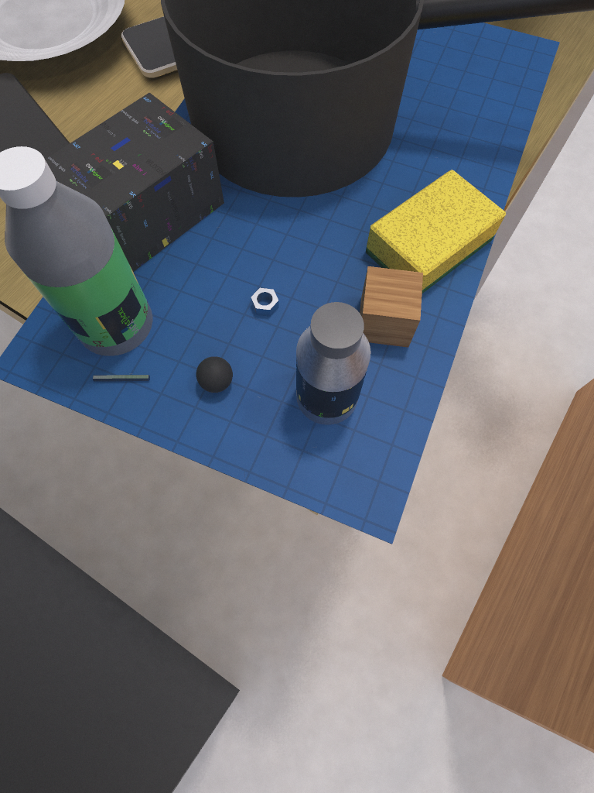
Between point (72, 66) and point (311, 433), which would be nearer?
point (311, 433)

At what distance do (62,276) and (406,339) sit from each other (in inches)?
9.44

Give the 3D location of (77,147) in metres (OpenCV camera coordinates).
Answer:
(-0.167, -0.190, 0.387)

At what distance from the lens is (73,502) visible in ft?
3.873

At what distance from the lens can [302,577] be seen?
1.118 m

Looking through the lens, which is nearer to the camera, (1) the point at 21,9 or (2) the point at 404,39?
(2) the point at 404,39

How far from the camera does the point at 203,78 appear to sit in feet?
1.232

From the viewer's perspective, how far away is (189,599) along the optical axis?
3.613 ft

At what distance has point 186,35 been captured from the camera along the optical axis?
17.38 inches

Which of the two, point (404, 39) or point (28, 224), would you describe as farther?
point (404, 39)

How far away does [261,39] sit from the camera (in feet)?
1.665

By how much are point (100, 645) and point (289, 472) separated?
1.811ft

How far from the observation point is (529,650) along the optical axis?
0.755 meters

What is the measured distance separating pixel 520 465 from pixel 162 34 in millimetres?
1105

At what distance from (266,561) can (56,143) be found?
0.906 metres

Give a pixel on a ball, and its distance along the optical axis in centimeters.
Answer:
(214, 374), 36.0 centimeters

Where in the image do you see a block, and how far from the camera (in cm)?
(391, 305), 36.4 cm

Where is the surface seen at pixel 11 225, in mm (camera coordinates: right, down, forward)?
(-159, -95, 283)

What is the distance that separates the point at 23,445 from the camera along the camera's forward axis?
1.232 m
